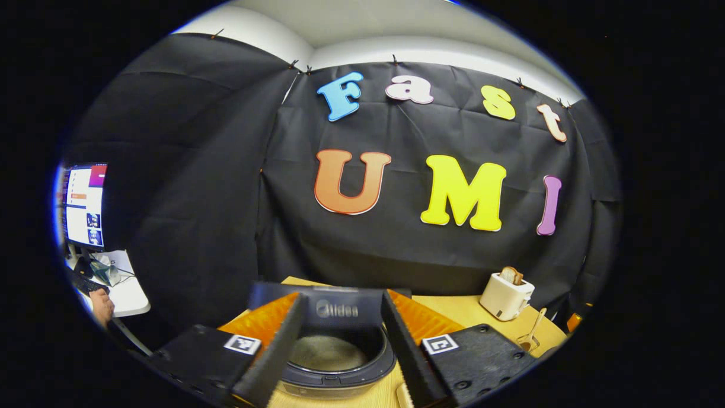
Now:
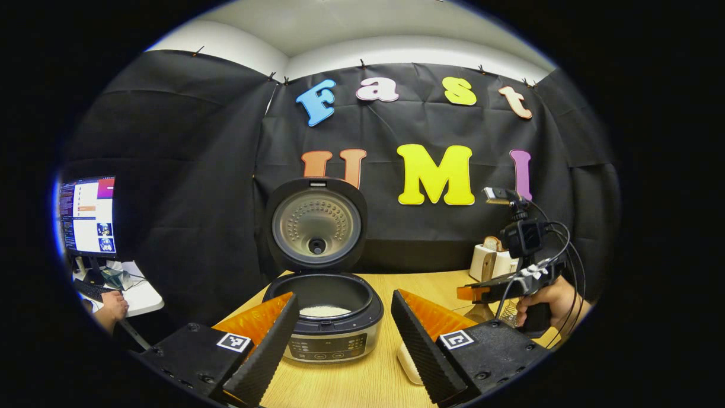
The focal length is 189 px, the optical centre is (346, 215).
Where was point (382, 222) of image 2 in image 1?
[399, 239]
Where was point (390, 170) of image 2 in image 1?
[416, 182]
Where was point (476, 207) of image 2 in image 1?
[501, 235]
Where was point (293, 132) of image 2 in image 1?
[310, 126]
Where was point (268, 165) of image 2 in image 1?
[279, 160]
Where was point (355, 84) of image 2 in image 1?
[385, 80]
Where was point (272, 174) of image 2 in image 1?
[283, 170]
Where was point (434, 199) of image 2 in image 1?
[459, 221]
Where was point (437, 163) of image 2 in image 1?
[469, 181]
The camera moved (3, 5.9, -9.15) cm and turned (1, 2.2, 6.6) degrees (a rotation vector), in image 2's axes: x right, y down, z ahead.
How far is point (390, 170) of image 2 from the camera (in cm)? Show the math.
In image 1: (416, 182)
Lens distortion: too large to triangulate
Estimated depth ~ 74.7 cm
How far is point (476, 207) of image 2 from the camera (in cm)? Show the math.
In image 1: (501, 235)
Lens distortion: too large to triangulate
Estimated depth ~ 63.8 cm
